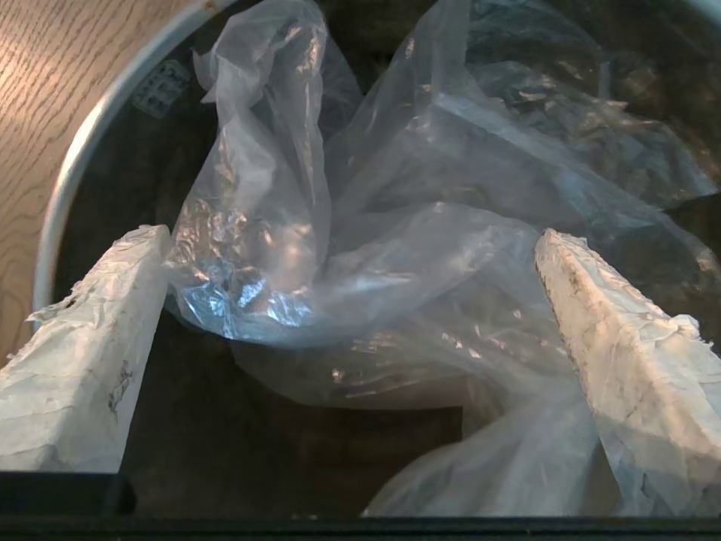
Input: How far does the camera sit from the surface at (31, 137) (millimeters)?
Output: It's about 396 mm away.
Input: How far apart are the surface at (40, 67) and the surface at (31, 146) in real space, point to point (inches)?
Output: Just about 2.7 in.
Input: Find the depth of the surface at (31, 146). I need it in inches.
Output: 15.6 in or so.
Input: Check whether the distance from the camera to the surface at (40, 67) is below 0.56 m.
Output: yes
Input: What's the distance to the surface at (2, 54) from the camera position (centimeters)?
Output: It's about 38.2 cm away.
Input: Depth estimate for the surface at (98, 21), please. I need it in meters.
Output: Depth: 0.385 m.
